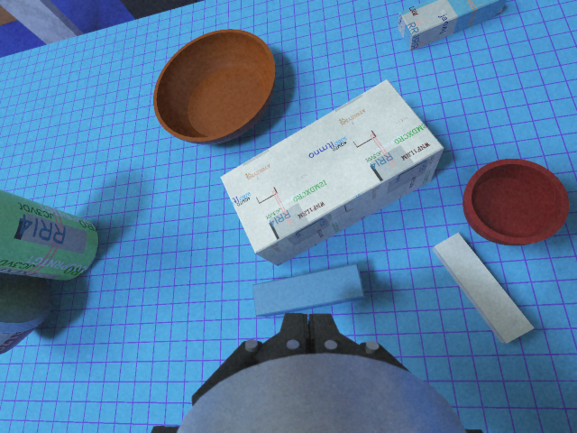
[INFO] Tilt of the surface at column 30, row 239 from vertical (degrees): 0
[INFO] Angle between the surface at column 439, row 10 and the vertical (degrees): 90
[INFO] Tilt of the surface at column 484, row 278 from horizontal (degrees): 0
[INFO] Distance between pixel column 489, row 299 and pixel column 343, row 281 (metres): 0.083
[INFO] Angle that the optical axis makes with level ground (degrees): 68
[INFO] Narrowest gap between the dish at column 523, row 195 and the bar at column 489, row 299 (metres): 0.008
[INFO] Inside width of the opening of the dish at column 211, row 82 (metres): 0.100
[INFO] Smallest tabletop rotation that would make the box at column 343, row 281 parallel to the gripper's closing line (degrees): 10
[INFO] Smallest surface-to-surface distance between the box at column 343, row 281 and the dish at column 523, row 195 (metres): 0.071
